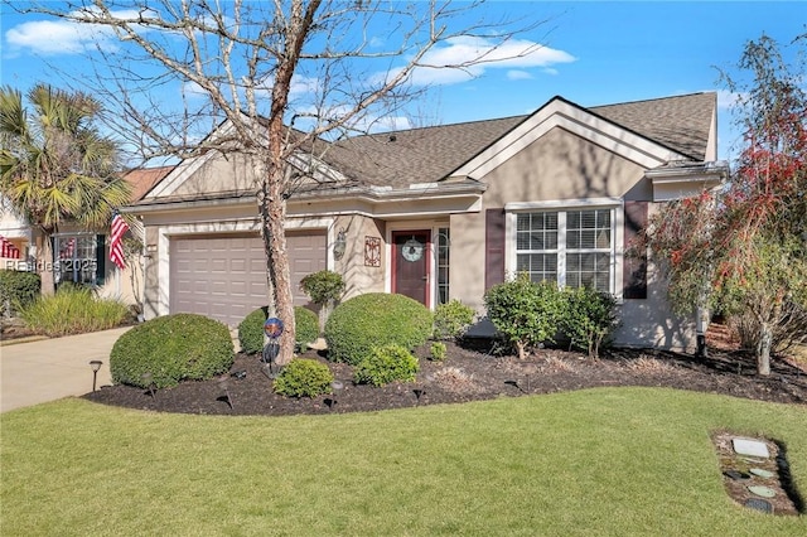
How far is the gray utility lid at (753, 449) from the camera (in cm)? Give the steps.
Edges: (732, 445), (768, 450)
True size ≈ 32.9 cm
Size in the image = √((768 − 732)² + (450 − 445)²) = 36 px
Focal length ≈ 540 px
Depth = focal length × true size ÷ size in the image = 540 × 32.9 ÷ 36 = 493.5 cm
